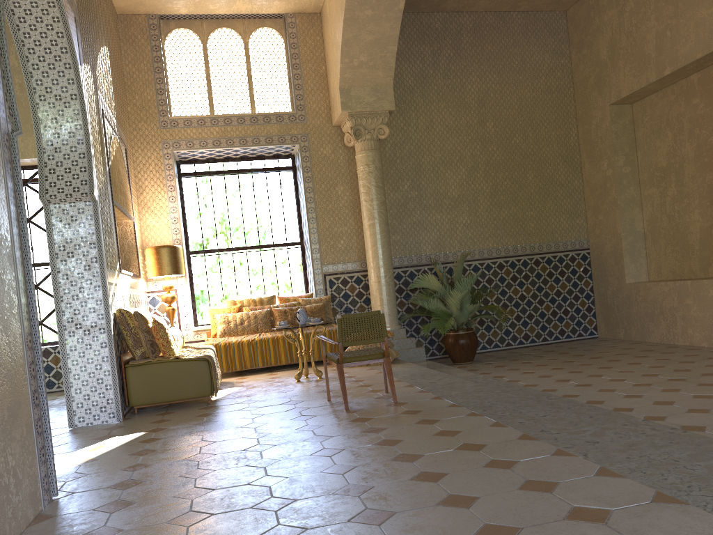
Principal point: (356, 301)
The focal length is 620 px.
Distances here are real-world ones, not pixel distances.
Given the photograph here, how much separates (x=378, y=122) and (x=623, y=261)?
6588 millimetres

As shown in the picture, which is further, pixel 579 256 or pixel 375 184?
pixel 579 256

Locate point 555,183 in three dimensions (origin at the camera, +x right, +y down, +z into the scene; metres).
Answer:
(5.03, -2.99, 15.56)

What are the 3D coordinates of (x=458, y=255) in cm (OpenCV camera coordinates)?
(248, -113, 1500)

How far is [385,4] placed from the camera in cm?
1213

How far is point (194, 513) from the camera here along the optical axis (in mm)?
4482

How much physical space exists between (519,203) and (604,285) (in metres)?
2.91

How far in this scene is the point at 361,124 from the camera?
13.5 m

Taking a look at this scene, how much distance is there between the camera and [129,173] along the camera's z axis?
12.6 metres

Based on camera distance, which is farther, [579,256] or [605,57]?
[579,256]

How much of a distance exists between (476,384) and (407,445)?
3.15 meters

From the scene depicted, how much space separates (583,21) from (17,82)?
42.6ft

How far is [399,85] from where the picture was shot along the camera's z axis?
14.7 m

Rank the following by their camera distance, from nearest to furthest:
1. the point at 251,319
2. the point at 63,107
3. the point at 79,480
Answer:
the point at 79,480 < the point at 63,107 < the point at 251,319

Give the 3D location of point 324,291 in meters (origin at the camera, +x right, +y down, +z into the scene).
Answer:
(-0.74, -0.24, 14.31)

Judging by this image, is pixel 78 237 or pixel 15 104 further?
pixel 78 237

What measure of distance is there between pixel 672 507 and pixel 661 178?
12.0m

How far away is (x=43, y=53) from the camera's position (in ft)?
26.5

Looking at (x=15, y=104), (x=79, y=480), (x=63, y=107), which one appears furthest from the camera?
(x=63, y=107)

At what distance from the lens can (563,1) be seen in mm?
15043

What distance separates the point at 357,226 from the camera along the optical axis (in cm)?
1448

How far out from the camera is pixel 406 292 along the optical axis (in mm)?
14730

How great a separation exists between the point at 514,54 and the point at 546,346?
7.28 metres
